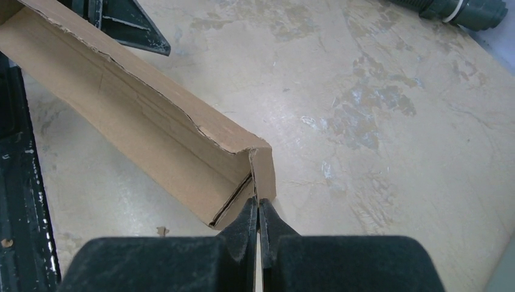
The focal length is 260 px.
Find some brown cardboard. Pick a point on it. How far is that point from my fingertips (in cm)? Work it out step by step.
Where the fingertips would meet: pixel (259, 196), depth ≈ 14.8 cm
Brown cardboard: pixel (204, 158), depth ≈ 17.4 cm
Ahead = object depth - fingertip depth = 17.4 - 14.8 = 2.6 cm
Right of the fingertips ≈ -3.6 cm
Down from the fingertips ≈ -2.0 cm
Straight-line distance = √(ahead² + right² + down²) = √(2.6² + (-3.6)² + (-2.0)²) = 4.9 cm
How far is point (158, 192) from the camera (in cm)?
35.2
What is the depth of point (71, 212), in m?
0.34
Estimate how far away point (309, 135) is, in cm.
37.9
